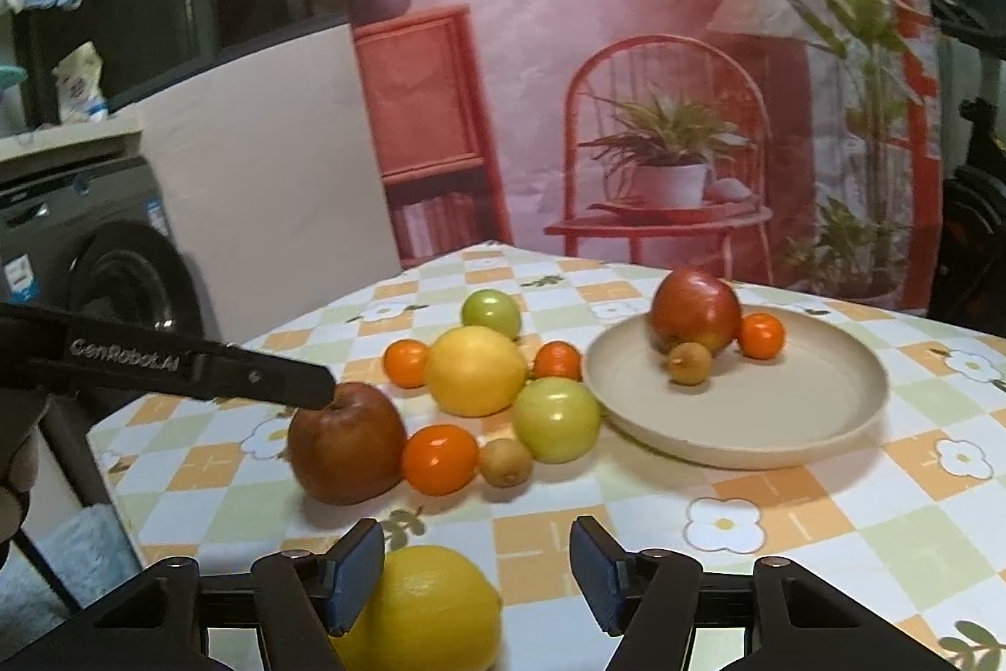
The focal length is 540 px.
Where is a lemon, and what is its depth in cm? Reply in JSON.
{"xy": [475, 373], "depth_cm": 32.0}
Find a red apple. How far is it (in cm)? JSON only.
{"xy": [693, 305], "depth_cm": 32.6}
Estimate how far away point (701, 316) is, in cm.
32.2
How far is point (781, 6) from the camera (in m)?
0.701
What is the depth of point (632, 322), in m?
0.377
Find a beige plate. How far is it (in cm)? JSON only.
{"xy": [793, 409], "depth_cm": 28.4}
